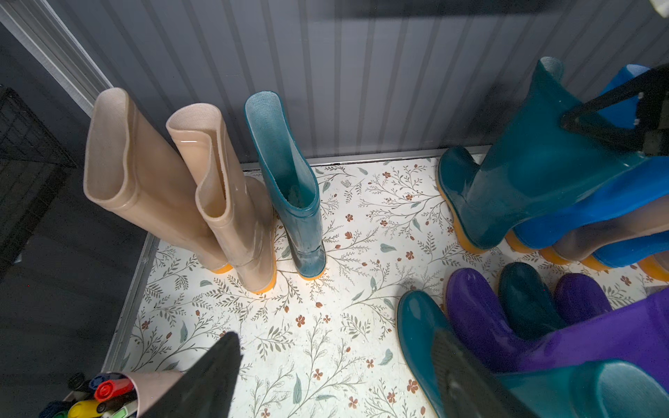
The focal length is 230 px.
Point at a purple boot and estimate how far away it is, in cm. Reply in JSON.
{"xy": [605, 341], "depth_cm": 19.5}
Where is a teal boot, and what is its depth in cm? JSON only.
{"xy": [270, 129], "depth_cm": 25.9}
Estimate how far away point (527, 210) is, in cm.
34.2
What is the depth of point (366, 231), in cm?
48.5
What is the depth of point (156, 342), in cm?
38.5
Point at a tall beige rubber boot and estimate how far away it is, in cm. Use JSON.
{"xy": [138, 180], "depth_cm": 23.3}
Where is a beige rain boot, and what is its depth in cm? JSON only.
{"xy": [598, 237], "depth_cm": 36.9}
